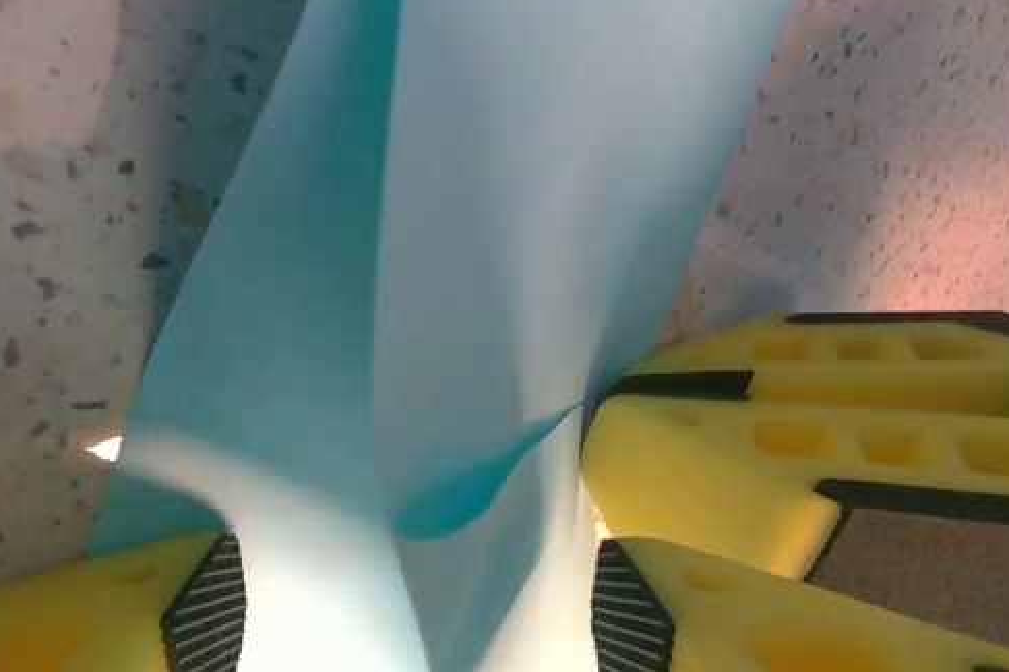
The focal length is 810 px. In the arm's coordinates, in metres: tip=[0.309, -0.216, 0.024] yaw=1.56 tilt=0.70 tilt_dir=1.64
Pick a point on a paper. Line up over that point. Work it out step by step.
Paper: at (460, 216)
Spot straight below the gripper: (360, 520)
Gap right in the image ≈ 0.016 m
Gap up in the image ≈ 0.037 m
Image right, in the arm's axes = (cos(yaw), sin(yaw)) = (cos(1.56), sin(1.56)) = (0.011, 1.000)
Image up, in the arm's axes = (-sin(yaw), cos(yaw)) = (-1.000, 0.011)
Move = gap right × image right + gap up × image up = 0.016 × (0.011, 1.000) + 0.037 × (-1.000, 0.011) = (-0.037, 0.016) m
New position = tip + move = (0.309, -0.216) + (-0.037, 0.016) = (0.272, -0.200) m
Length of the move = √((-0.037)² + 0.016²) = 0.040 m
Lined up before the move (within 0.02 m)? 0.040 ≥ 0.02, so no
